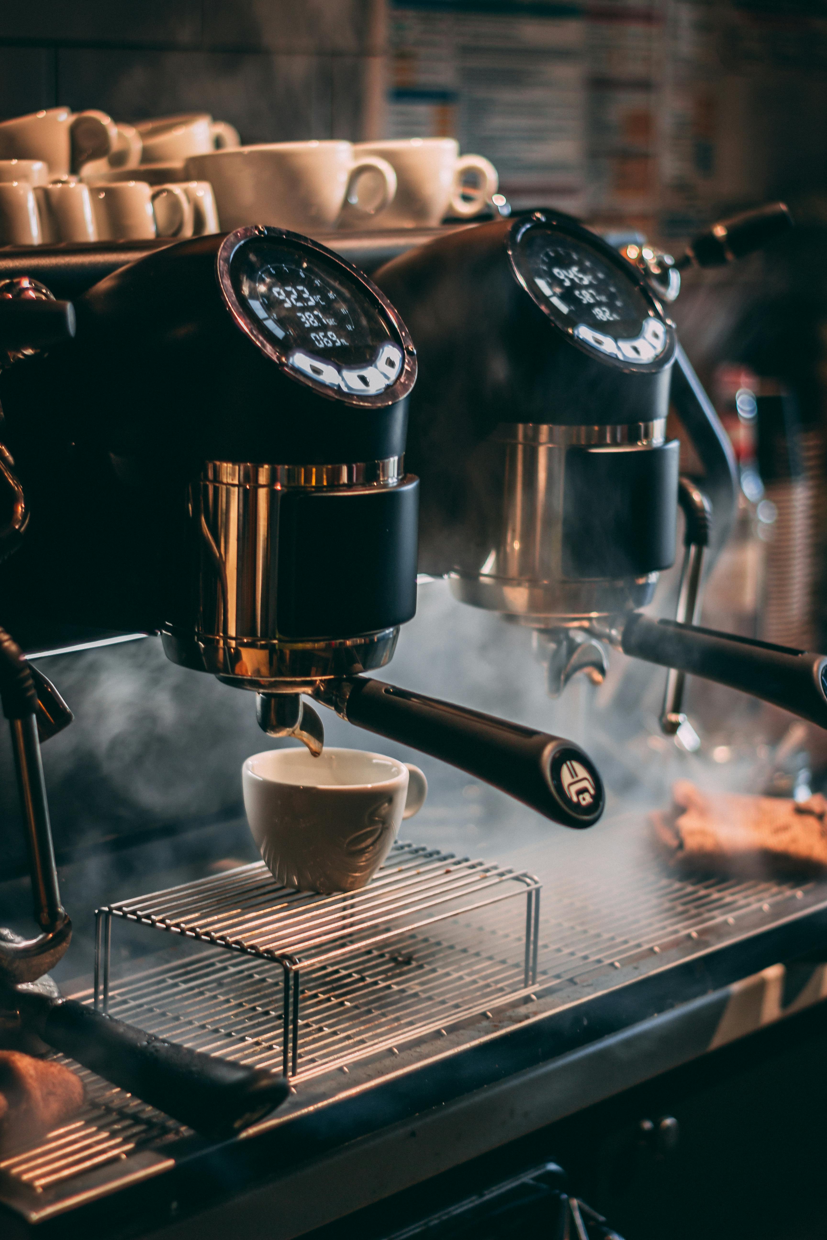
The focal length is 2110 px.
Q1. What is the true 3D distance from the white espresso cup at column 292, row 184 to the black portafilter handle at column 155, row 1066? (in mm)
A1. 495 millimetres

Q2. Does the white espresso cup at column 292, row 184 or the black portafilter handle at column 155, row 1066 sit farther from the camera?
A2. the white espresso cup

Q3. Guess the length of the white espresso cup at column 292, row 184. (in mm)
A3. 111 millimetres

